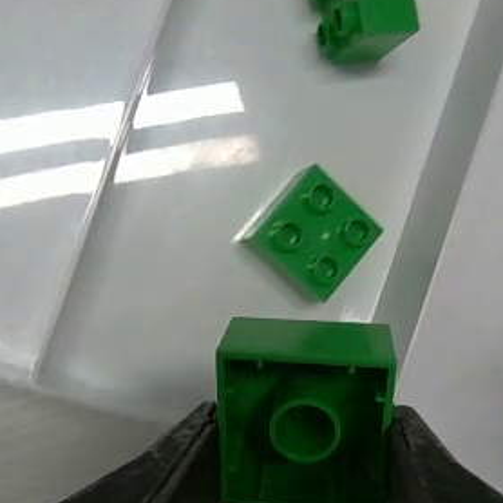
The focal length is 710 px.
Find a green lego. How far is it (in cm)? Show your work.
Pixel: (303, 388)
Edge pixels: (218, 411), (390, 418)
Apparent size = √((390 − 218)² + (418 − 411)²) = 172 px
Real size ≈ 3.1 cm
Depth = focal length × real size / apparent size = 710 × 3.1 / 172 = 12.8 cm
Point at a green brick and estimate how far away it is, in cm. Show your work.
Pixel: (315, 234)
Edge pixels: (280, 274), (348, 194)
Apparent size = √((348 − 280)² + (274 − 194)²) = 105 px
Real size ≈ 3.4 cm
Depth = focal length × real size / apparent size = 710 × 3.4 / 105 = 23.0 cm
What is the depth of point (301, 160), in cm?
24.4
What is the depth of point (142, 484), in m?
0.10
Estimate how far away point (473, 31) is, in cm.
26.1
